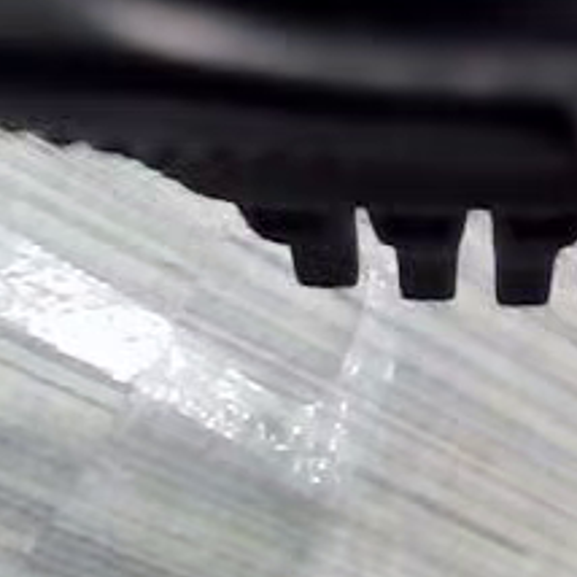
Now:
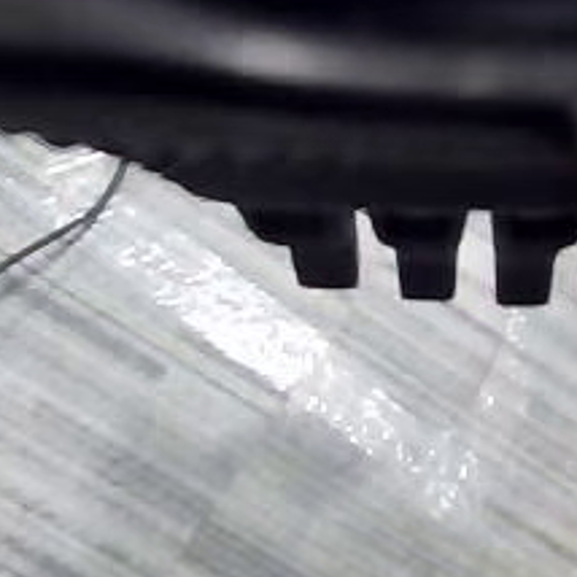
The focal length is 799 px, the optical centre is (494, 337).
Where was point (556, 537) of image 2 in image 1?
[432, 498]
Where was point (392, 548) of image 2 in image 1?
[260, 530]
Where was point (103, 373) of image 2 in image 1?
out of view
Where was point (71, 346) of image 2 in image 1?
out of view
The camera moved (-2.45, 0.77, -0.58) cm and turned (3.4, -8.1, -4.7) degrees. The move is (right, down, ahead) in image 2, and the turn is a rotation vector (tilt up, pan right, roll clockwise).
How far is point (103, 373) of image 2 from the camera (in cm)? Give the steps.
In image 1: out of view, so can't triangulate
Depth ≈ 58.6 cm
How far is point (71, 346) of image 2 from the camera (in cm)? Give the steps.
In image 1: out of view, so can't triangulate
Depth ≈ 58.1 cm
